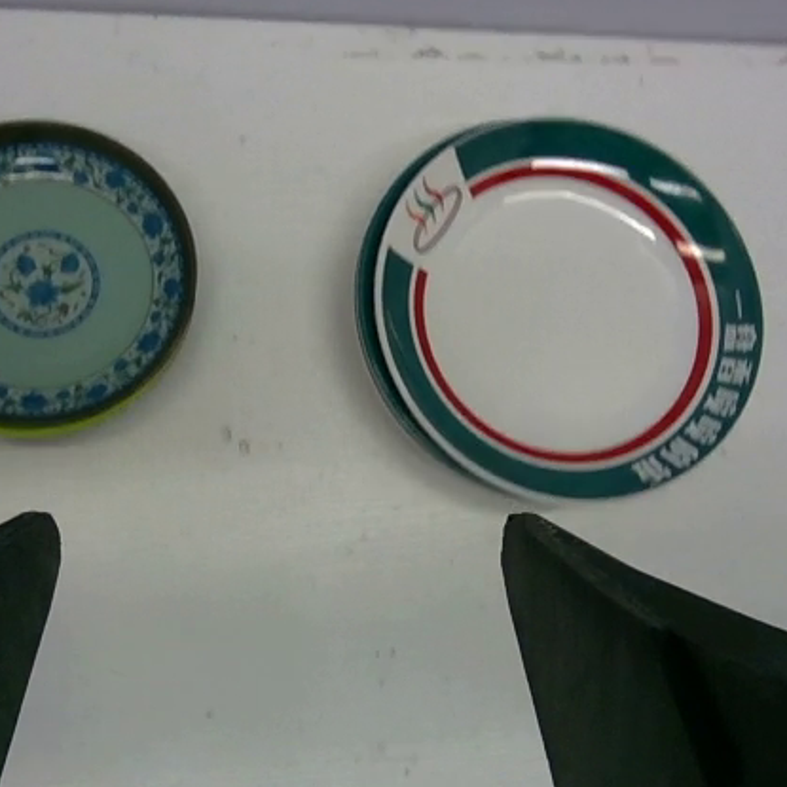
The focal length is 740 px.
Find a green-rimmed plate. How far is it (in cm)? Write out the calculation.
Position in the image: (569, 296)
Edges: (567, 122), (567, 497)
Apparent span = 497 − 122 = 375 px
Actual span ≈ 20.0 cm
Distance = focal length × actual span / apparent span = 740 × 20.0 / 375 = 39.5 cm
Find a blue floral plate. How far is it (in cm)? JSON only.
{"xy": [29, 256], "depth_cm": 35.5}
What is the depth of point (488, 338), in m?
0.396
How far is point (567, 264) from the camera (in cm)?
40.4
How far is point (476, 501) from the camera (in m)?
0.387
